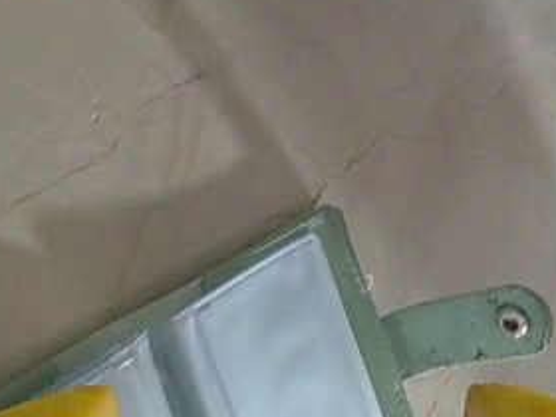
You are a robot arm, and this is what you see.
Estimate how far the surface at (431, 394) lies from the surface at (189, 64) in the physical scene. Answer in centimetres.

14 cm

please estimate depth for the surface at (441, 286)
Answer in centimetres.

28 cm

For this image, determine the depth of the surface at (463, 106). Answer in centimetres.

31 cm

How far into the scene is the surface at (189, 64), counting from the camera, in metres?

0.21 m

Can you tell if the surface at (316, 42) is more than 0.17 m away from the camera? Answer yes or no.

yes

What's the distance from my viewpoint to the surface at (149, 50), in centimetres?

20 cm

